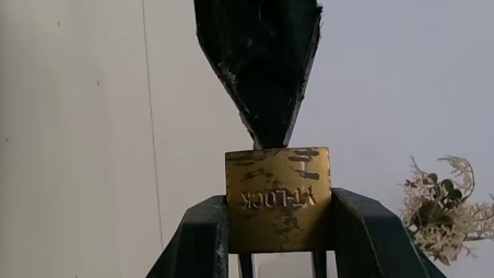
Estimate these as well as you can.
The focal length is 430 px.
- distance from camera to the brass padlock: 9.9 centimetres
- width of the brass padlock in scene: 2.3 centimetres
